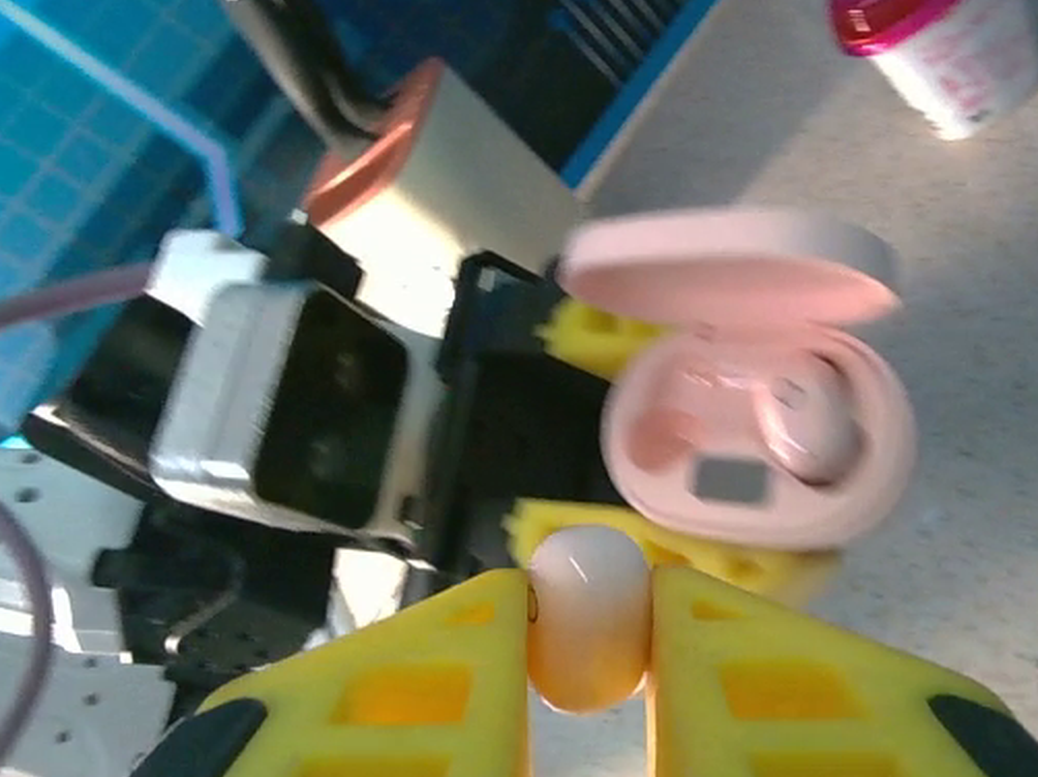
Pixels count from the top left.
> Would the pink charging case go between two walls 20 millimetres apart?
no
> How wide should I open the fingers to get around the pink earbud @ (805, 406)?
Approximately 15 millimetres.
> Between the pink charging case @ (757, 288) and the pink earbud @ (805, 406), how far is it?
About 22 millimetres.
